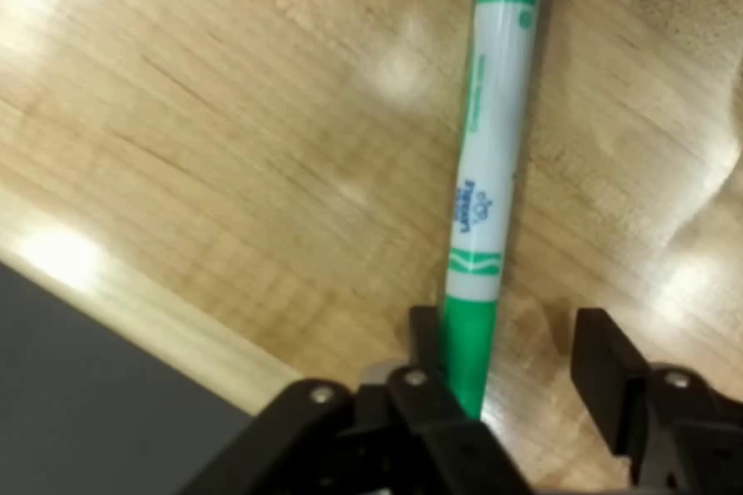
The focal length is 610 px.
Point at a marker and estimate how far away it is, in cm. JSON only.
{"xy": [513, 19], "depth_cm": 14.5}
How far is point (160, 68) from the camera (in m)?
0.16
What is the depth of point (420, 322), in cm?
15.4
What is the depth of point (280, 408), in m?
0.11
